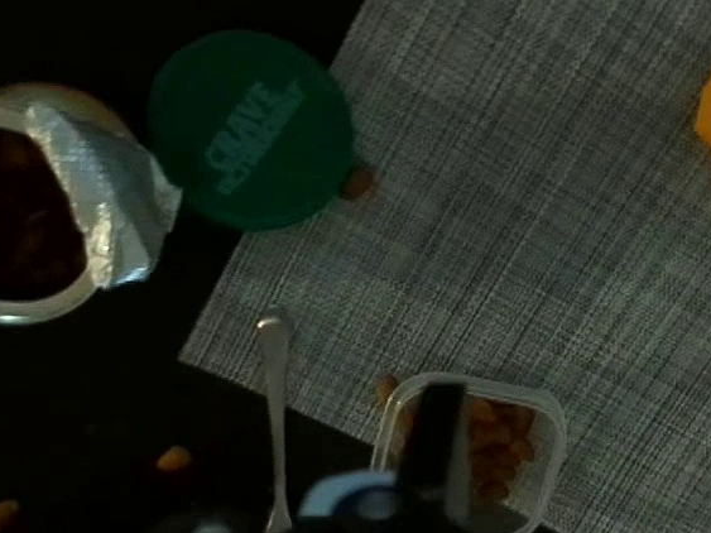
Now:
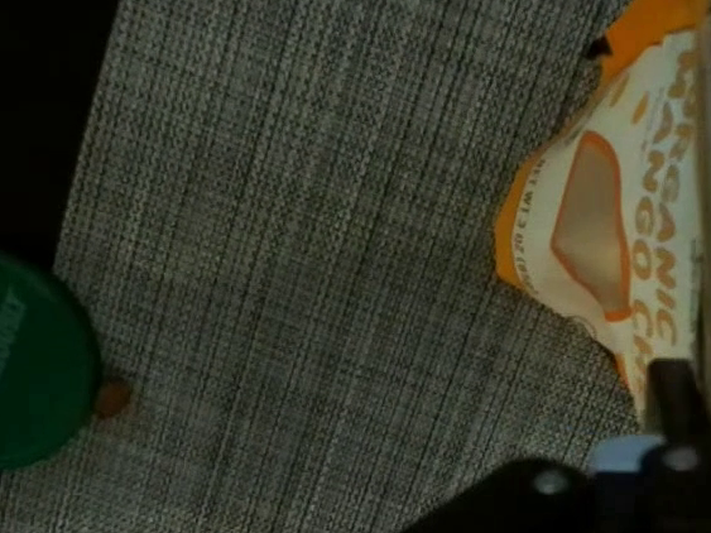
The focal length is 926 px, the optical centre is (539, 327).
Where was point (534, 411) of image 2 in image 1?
[678, 240]
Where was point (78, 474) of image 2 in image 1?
[308, 244]
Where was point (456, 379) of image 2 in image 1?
[627, 207]
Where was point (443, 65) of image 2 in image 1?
out of view
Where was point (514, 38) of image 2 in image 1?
out of view
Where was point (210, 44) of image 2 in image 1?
out of view
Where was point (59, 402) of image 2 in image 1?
[315, 181]
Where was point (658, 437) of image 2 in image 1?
on the gripper
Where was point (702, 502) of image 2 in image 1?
on the gripper
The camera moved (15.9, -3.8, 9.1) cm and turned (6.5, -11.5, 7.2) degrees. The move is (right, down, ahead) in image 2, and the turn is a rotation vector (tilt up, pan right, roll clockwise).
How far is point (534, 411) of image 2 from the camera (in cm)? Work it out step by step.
Match in image 1: (678, 240)
Lens distortion: small
Without the rotation = (678, 240) rotated by (-6.5, 11.5, -7.2) degrees = (869, 314)
Shift in x = 869 − 534 = 335 px
Pixels from centre = 869 − 539 = 330 px
Depth = (focal length × move right − pixels from centre × move ahead) / shift = (926 × 15.9 − 330 × 9.1) / 335 = (14723.4 − 3003) / 335 = 11720.4 / 335 = 35.0 cm
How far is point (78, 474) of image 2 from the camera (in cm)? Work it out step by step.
Match in image 1: (308, 244)
Lens distortion: small
Without the rotation = (308, 244) rotated by (-6.5, 11.5, -7.2) degrees = (497, 367)
Shift in x = 497 − 78 = 419 px
Pixels from centre = 497 − 539 = -42 px
Depth = (focal length × move right − pixels from centre × move ahead) / shift = (926 × 15.9 − (-42) × 9.1) / 419 = (14723.4 − (-382.2)) / 419 = 15105.6 / 419 = 36.1 cm
